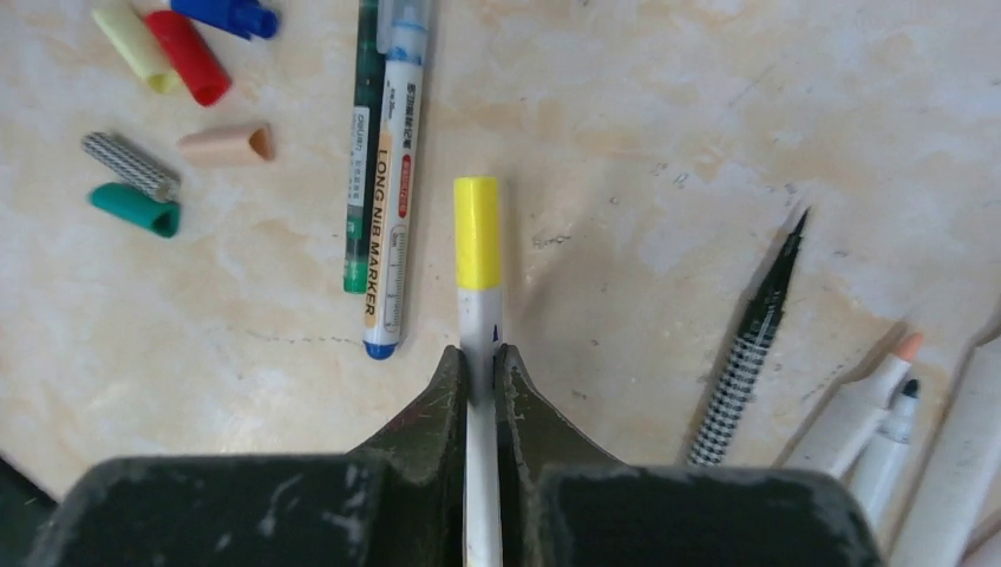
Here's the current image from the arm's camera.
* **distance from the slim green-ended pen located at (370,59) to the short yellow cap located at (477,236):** 64 mm
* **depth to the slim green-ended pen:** 150 mm
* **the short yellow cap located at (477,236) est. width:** 12 mm
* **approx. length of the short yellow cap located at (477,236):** 30 mm
